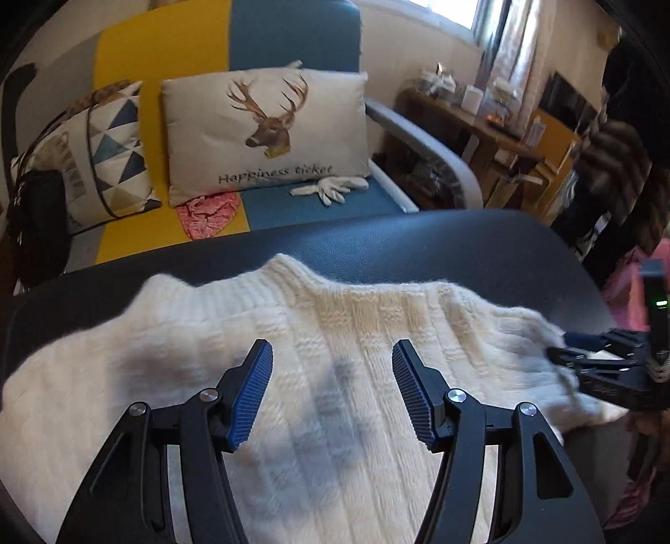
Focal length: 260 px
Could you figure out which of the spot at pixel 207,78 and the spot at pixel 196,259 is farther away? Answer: The spot at pixel 207,78.
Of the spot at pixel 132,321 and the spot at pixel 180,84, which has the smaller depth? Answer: The spot at pixel 132,321.
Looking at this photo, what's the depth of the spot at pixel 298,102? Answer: 442 mm.
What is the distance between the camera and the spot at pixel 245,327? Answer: 138 mm.
